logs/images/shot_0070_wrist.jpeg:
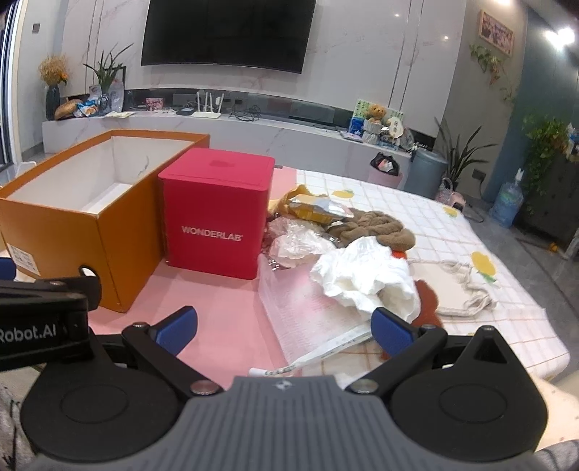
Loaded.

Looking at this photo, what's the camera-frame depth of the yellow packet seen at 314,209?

approximately 34.6 cm

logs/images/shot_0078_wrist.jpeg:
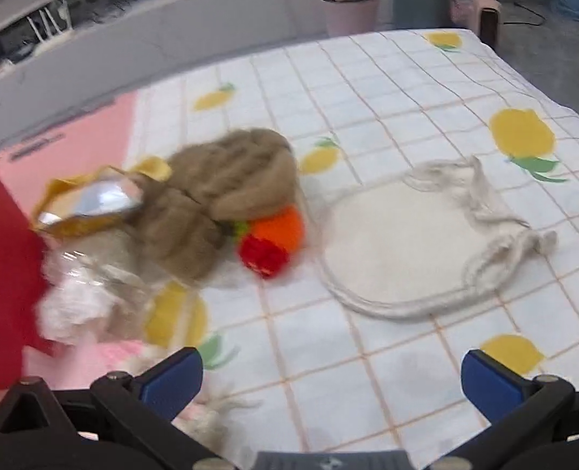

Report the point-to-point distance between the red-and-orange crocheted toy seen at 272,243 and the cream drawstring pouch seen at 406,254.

approximately 8.9 cm

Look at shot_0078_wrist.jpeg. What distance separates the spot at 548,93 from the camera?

approximately 108.7 cm

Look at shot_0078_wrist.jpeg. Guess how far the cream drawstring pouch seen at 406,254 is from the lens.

approximately 26.2 cm

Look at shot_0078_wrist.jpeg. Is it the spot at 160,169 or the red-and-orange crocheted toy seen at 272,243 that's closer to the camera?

the red-and-orange crocheted toy seen at 272,243

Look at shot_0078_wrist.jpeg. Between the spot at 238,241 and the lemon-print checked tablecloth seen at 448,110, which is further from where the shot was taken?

the lemon-print checked tablecloth seen at 448,110

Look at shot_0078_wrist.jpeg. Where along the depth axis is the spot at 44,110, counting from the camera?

approximately 146.1 cm

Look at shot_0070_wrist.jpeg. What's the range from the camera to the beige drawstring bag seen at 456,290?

approximately 35.4 cm

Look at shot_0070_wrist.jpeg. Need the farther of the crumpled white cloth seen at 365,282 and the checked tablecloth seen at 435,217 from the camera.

the checked tablecloth

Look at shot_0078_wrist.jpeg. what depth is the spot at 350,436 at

approximately 19.2 cm

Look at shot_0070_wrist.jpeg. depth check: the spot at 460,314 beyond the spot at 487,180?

nope

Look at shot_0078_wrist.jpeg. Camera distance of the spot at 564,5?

approximately 162.7 cm

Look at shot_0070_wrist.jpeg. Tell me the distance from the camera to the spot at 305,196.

approximately 35.6 cm

